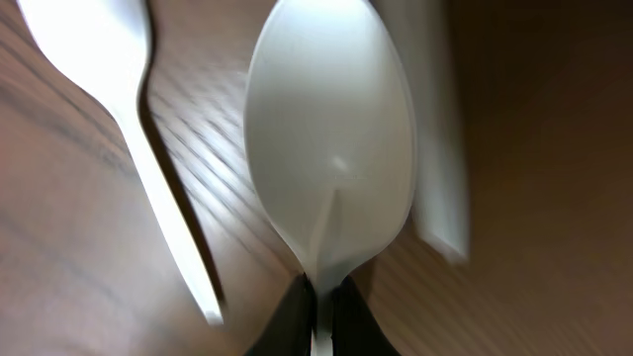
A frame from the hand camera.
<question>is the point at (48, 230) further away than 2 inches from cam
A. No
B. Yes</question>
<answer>B. Yes</answer>
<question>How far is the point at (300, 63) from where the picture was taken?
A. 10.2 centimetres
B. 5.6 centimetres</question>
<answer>A. 10.2 centimetres</answer>
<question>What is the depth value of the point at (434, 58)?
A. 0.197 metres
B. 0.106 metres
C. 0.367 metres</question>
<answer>B. 0.106 metres</answer>
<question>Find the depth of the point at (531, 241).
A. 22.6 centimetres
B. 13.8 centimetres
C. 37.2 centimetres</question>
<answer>B. 13.8 centimetres</answer>
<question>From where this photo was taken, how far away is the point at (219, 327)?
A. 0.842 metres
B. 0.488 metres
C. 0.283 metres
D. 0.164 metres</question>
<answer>D. 0.164 metres</answer>
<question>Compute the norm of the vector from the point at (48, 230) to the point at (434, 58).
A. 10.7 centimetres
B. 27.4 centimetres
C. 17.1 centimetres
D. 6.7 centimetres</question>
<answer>C. 17.1 centimetres</answer>
